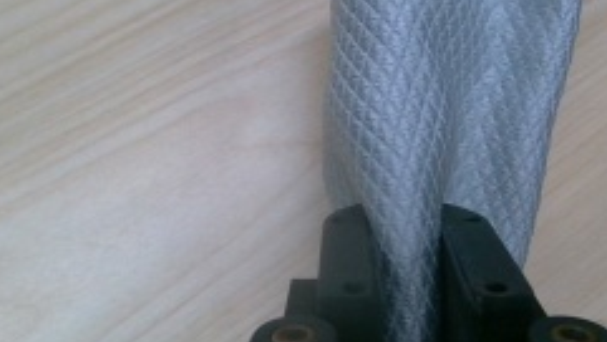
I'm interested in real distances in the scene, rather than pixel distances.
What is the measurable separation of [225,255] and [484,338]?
8.6 cm

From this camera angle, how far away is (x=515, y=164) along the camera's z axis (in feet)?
0.326

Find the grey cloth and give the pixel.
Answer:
(452, 76)

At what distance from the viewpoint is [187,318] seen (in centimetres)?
14.0

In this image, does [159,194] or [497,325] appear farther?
[159,194]

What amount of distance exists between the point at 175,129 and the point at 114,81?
0.021 m

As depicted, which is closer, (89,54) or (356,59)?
(356,59)

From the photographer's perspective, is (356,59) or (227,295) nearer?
(356,59)

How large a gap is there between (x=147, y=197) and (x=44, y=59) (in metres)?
0.046

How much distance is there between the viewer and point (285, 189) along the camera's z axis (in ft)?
0.490

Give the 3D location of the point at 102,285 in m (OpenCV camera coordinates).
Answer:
(-0.050, 0.029, 0.140)

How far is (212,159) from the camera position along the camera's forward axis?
0.491ft

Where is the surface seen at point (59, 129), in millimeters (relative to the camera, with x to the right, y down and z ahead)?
(-63, -10, 149)

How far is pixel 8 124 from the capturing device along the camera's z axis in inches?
5.83

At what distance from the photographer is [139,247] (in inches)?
5.63

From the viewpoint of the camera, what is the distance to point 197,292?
0.141 m

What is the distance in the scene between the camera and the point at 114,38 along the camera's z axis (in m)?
0.156
